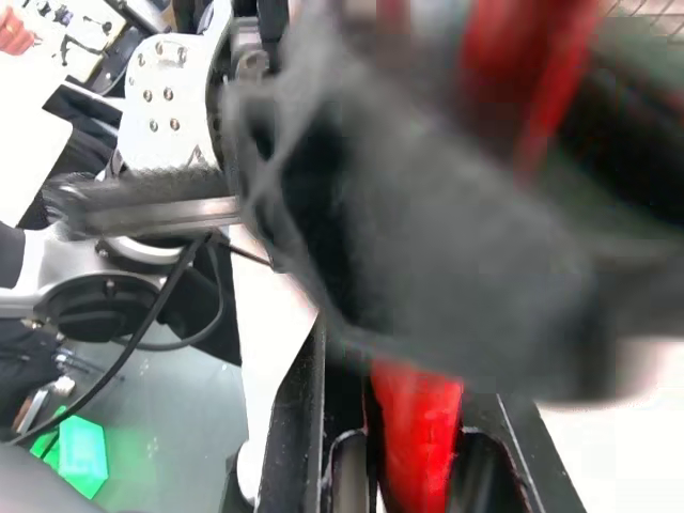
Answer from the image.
Where along the depth axis is point (55,317), counting from the camera?
(A) 35 cm
(B) 24 cm
B
Point (504,491) and point (186,94): which one is nearer to the camera?
(A) point (186,94)
(B) point (504,491)
B
Depth-wise, point (81,291) or point (341,346): which comes first?
(A) point (341,346)
(B) point (81,291)
A
